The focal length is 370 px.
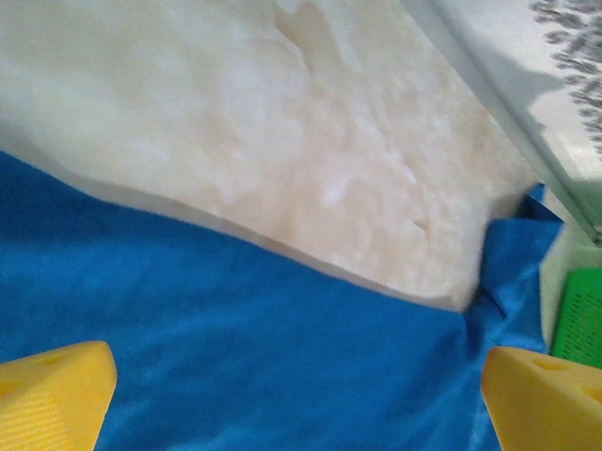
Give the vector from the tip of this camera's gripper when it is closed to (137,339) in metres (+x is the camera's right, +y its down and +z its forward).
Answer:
(-0.061, 0.008, 0.046)

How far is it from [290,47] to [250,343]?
14.0cm

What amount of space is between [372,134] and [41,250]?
171mm

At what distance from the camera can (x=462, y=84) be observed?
27.1 centimetres

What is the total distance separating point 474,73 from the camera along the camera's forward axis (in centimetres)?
28.8

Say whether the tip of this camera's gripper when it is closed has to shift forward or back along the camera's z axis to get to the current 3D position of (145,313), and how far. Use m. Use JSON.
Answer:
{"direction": "forward", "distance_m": 0.047}

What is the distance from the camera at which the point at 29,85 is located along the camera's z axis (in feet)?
0.37

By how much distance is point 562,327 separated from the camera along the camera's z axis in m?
0.52

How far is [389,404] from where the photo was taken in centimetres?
26.5

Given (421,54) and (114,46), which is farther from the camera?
(421,54)

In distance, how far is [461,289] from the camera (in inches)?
12.59

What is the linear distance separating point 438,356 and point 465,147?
0.557ft

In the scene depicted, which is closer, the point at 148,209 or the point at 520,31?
the point at 148,209

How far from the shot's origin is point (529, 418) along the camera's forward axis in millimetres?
77

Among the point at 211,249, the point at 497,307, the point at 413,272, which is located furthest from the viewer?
the point at 497,307

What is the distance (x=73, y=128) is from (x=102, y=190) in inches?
0.87

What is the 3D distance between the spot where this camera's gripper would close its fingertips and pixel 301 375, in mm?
119

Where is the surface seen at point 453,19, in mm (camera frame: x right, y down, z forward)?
(114, -150, 262)

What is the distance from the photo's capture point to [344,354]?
0.738 ft

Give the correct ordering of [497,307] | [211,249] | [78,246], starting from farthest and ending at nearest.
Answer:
[497,307], [211,249], [78,246]

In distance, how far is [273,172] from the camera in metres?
0.17

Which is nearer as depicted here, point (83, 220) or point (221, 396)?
point (83, 220)

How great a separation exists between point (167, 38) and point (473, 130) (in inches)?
9.66

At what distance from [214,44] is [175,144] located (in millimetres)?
44

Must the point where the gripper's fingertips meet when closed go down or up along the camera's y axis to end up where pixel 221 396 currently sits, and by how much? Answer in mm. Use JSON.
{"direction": "down", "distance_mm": 43}

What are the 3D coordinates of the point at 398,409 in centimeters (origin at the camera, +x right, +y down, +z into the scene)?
(7.7, 13.5, 27.4)

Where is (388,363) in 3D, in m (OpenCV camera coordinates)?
(0.066, 0.094, 0.257)
